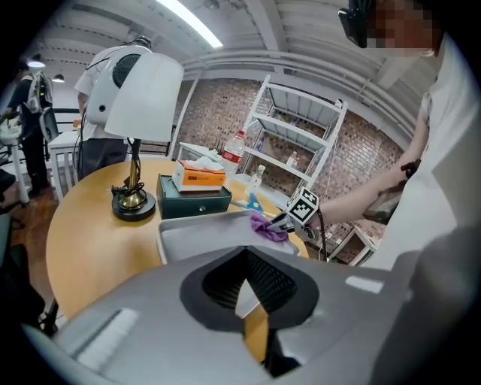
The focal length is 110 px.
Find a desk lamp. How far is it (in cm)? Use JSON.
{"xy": [147, 115], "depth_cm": 15.0}
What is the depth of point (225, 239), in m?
0.306
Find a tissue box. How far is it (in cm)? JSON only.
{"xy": [189, 178], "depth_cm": 31.2}
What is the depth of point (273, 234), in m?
0.376
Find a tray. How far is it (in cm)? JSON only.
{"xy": [183, 238], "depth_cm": 24.7}
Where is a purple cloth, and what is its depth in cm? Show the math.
Location: (259, 222)
Edges: (250, 217), (283, 241)
Size in the image = √((283 − 250)² + (241 − 217)²) = 41 px
Real size ≈ 14.8 cm
Distance from the camera = focal length × real size ÷ size in the image = 110 × 14.8 ÷ 41 = 39.7 cm
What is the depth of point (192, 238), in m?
0.260
